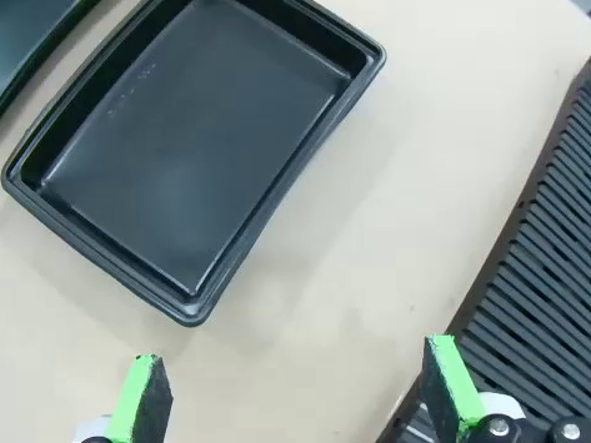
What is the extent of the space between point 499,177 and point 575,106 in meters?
0.087

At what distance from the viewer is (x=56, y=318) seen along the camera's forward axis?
22.5cm

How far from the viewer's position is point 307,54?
270 millimetres

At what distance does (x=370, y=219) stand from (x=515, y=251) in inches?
3.60

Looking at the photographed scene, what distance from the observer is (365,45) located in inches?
9.81

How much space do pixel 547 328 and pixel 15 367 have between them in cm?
32.1

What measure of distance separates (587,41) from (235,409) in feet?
1.327

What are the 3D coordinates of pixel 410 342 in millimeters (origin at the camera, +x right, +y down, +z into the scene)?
(67, 71, 251)

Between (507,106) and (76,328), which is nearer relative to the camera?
(76,328)

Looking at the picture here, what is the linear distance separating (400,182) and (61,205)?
0.199 m

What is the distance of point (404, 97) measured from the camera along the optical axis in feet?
0.910

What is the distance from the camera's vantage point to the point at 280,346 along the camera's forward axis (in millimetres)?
241

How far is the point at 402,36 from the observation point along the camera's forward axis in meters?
0.286

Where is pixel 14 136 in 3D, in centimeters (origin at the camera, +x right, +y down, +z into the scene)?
(-17.3, -5.3, 23.7)

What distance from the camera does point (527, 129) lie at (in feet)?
0.950

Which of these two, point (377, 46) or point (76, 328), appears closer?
point (76, 328)

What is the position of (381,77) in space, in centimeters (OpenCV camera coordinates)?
(5.5, -9.3, 27.7)

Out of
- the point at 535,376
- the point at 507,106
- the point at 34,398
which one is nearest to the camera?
the point at 34,398

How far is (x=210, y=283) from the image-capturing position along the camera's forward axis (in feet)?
0.702

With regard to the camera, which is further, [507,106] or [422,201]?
[507,106]

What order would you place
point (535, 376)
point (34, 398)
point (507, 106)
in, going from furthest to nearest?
point (507, 106)
point (535, 376)
point (34, 398)

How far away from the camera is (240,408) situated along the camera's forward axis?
0.232 m

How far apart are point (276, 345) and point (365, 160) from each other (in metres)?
0.119
